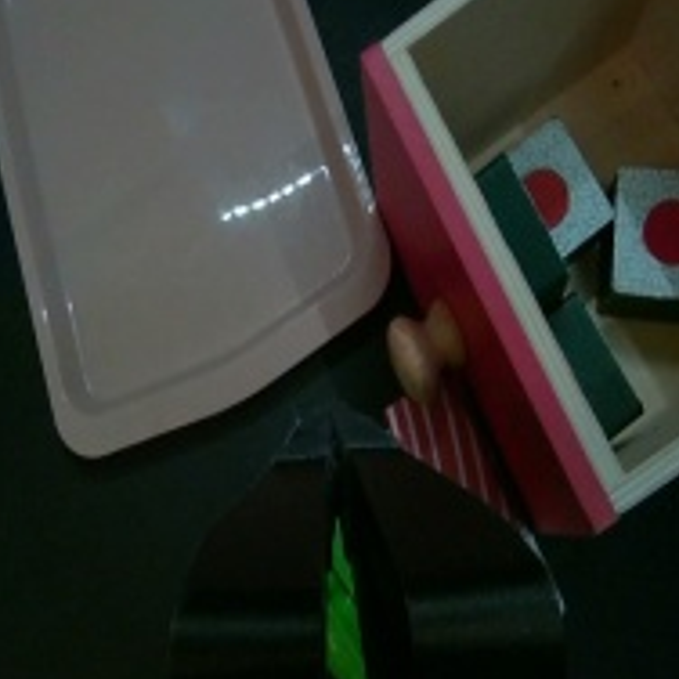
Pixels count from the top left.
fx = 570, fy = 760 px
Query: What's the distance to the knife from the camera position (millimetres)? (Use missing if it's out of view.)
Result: missing
Query: Point to a knob, then give the depth in millimetres. (Use missing if it's out of view.)
Result: [420, 348], 173 mm
